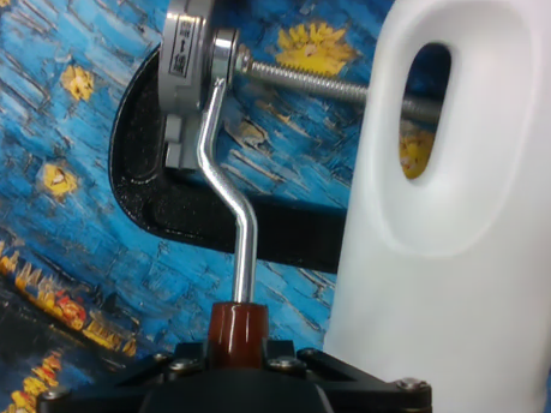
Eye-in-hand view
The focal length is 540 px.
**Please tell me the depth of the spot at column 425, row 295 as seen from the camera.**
28.2 cm

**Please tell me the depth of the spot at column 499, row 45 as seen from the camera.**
26.3 cm

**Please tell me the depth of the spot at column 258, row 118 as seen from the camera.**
36.3 cm

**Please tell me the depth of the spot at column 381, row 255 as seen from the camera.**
28.7 cm

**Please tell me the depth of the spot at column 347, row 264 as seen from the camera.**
30.4 cm

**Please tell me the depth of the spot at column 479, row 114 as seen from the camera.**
27.7 cm

